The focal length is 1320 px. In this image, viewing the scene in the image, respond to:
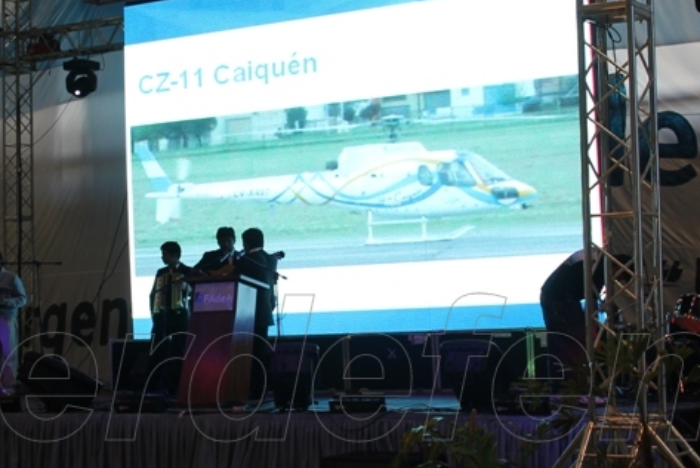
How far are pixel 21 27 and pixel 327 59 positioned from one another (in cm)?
422

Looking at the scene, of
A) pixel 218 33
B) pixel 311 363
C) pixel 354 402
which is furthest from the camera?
pixel 218 33

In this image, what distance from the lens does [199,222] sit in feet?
39.6

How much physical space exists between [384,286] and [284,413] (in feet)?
10.6

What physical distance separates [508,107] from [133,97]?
3.77 metres

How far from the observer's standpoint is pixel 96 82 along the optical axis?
1346cm

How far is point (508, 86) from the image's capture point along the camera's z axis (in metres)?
10.6

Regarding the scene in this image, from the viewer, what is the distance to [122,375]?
10.3 metres

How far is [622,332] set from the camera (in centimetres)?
491

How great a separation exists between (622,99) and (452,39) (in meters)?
1.49

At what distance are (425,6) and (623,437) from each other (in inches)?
259

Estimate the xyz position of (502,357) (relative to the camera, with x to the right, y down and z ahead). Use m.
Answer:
(0.91, 0.74, 7.94)

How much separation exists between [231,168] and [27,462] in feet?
12.9

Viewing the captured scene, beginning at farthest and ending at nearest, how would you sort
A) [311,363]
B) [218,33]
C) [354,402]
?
1. [218,33]
2. [311,363]
3. [354,402]

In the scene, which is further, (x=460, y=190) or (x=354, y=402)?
(x=460, y=190)

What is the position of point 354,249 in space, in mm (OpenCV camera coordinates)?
(36, 131, 11279)

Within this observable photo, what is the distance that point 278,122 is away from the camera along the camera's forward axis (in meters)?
11.6

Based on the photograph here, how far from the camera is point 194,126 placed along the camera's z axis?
12.0 meters

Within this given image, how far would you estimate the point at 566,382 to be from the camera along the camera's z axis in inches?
199

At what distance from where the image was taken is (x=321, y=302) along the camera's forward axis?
1137 cm

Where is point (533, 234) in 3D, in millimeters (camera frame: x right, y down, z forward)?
(1463, 4, 10560)

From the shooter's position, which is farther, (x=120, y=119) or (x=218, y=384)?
(x=120, y=119)

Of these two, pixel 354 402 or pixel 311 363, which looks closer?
pixel 354 402
